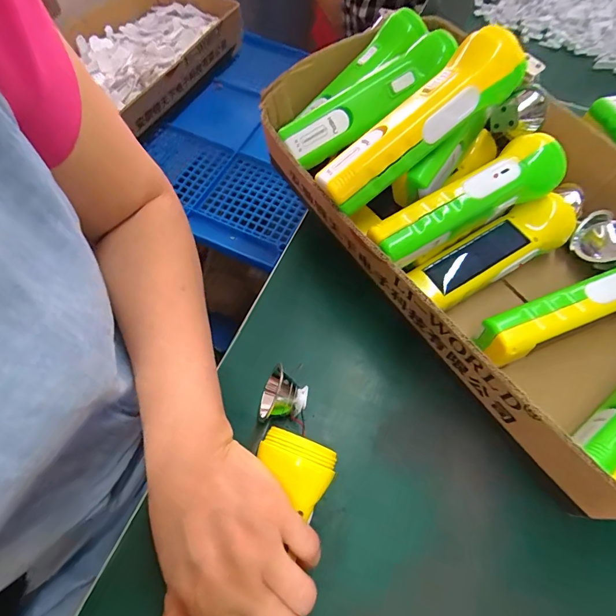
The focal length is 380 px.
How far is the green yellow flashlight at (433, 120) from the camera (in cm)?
28.3
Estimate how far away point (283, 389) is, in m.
0.268
